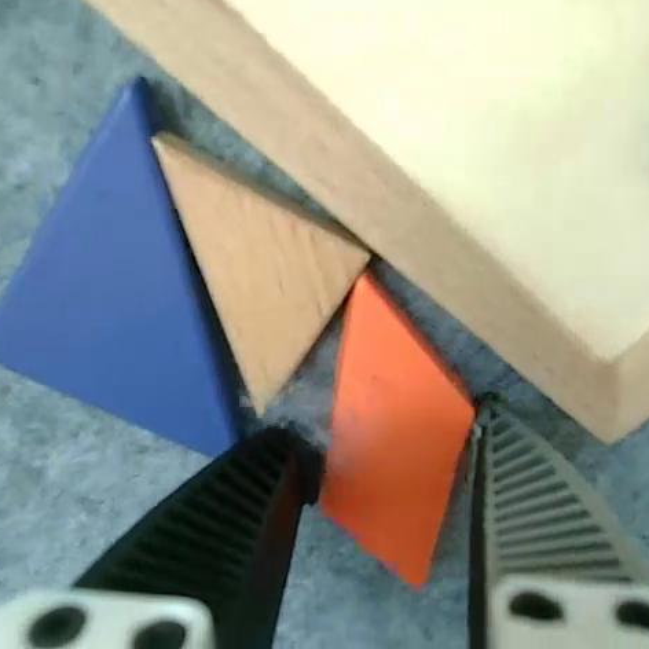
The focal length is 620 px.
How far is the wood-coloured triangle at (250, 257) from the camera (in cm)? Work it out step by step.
Actual size ~ 2.1 cm
Opposite edges: (202, 277), (331, 226)
Apparent size = sqrt((331 - 202)**2 + (277 - 226)**2) = 139 px
Distance = focal length * actual size / apparent size = 620 * 2.1 / 139 = 9.4 cm
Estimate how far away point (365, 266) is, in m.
0.10
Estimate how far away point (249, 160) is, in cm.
9.1
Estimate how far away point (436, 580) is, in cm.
14.2
